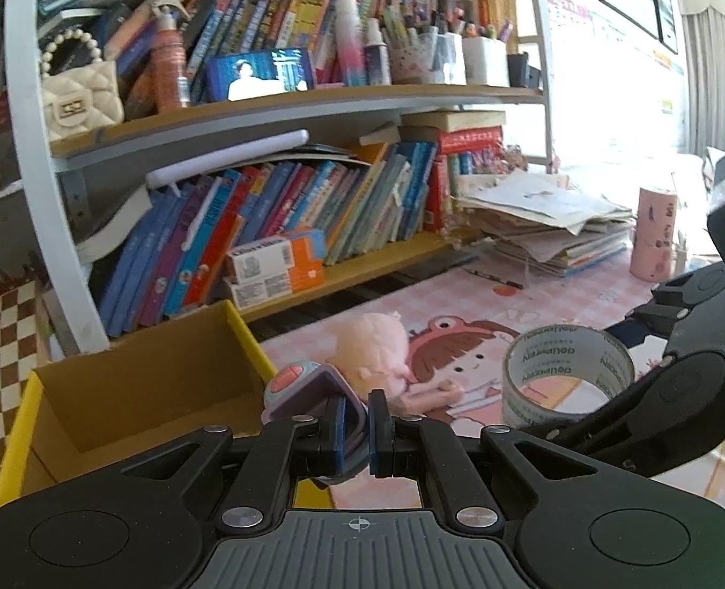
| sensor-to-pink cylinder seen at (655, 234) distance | 54.7 centimetres |
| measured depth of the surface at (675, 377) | 12.1 centimetres |
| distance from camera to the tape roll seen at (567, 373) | 24.7 centimetres |
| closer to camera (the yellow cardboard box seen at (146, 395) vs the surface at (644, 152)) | the yellow cardboard box seen at (146, 395) |
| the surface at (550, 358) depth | 24.5 centimetres |
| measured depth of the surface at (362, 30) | 53.1 centimetres |
